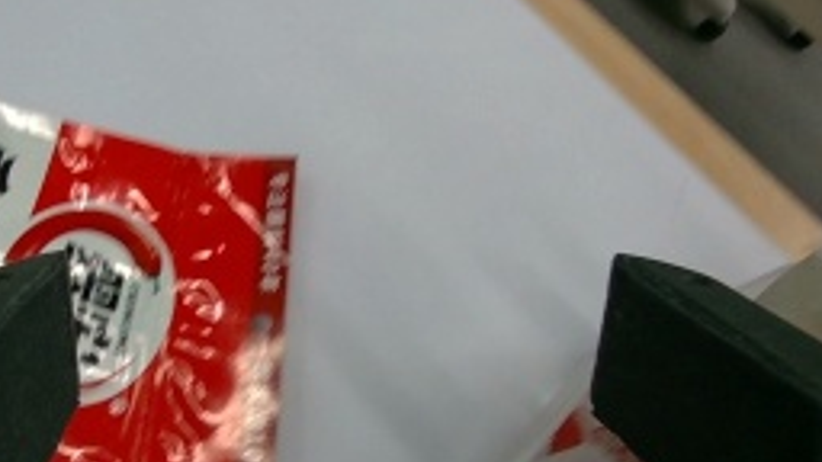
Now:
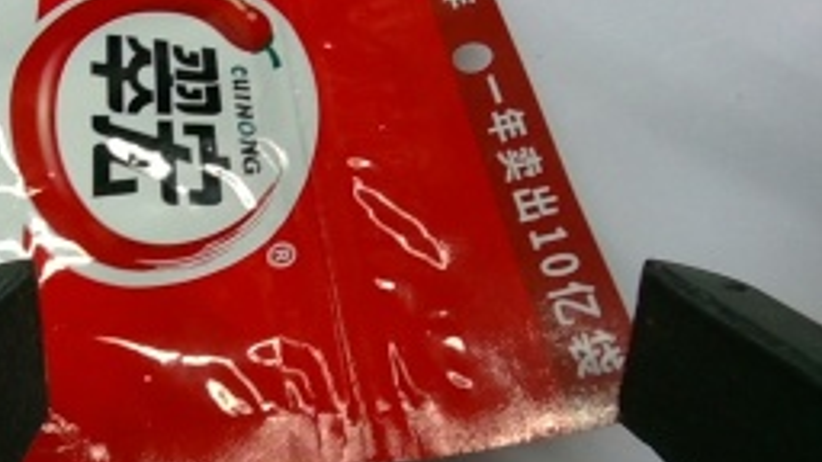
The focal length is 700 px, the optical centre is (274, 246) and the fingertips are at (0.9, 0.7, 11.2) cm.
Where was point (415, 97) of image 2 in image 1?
[222, 336]
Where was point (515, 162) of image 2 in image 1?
[257, 391]
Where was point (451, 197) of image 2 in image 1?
[217, 400]
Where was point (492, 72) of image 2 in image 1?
[267, 334]
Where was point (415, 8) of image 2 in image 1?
[243, 283]
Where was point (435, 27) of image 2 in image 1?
[248, 298]
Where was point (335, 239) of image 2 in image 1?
[149, 404]
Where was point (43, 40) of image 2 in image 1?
[31, 232]
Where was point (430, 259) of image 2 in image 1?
[192, 430]
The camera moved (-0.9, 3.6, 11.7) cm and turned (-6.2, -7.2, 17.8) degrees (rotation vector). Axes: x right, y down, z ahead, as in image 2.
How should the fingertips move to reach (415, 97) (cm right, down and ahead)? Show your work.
Match in image 1: (222, 336)
Lens distortion: small
Corrected for the turn = (222, 336) rotated by (6.2, 7.2, -17.8) degrees = (327, 259)
Shift in y = 259 − 97 = 162 px
Pixels from centre = 259 − 246 = 13 px
Depth = (focal length × move down − pixels from centre × move ahead) ÷ shift = (700 × 3.6 − 13 × 11.7) ÷ 162 = (2520 − 152.1) ÷ 162 = 2367.9 ÷ 162 = 14.6 cm
Right of the camera = (x − centre x) × depth ÷ focal length = (415 − 274) × 14.6 ÷ 700 = 2.9 cm
Down from the camera = (y − centre y) × depth ÷ focal length = (97 − 246) × 14.6 ÷ 700 = -3.1 cm
From the fingertips = (right, down, depth) − fingertips = (2.9, -3.1, 14.6) − (0.9, 0.7, 11.2) = (2.0, -3.8, 3.4) cm
Is that point where the fingertips would close? no
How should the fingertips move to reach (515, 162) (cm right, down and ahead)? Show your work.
Match in image 1: (257, 391)
Lens distortion: small
Corrected for the turn = (257, 391) rotated by (6.2, 7.2, -17.8) degrees = (377, 300)
Shift in x = 377 − 515 = -138 px
Pixels from centre = 377 − 274 = 103 px
Depth = (focal length × move right − pixels from centre × move ahead) ÷ shift = (700 × (-0.9) − 103 × 11.7) ÷ (-138) = (-630 − 1205.1) ÷ (-138) = -1835.1 ÷ (-138) = 13.3 cm
Right of the camera = (x − centre x) × depth ÷ focal length = (515 − 274) × 13.3 ÷ 700 = 4.6 cm
Down from the camera = (y − centre y) × depth ÷ focal length = (162 − 246) × 13.3 ÷ 700 = -1.6 cm
From the fingertips = (right, down, depth) − fingertips = (4.6, -1.6, 13.3) − (0.9, 0.7, 11.2) = (3.7, -2.3, 2.1) cm
Is that point where the fingertips would close? no
